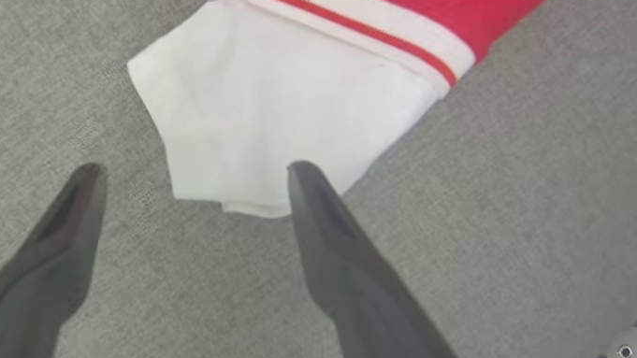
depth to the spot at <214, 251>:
176 mm
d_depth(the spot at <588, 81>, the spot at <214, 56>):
48 mm
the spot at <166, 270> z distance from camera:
172 mm
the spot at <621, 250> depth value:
225 mm
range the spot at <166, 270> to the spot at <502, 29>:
155 mm
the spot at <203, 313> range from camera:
177 mm
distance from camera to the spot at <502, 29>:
182 mm
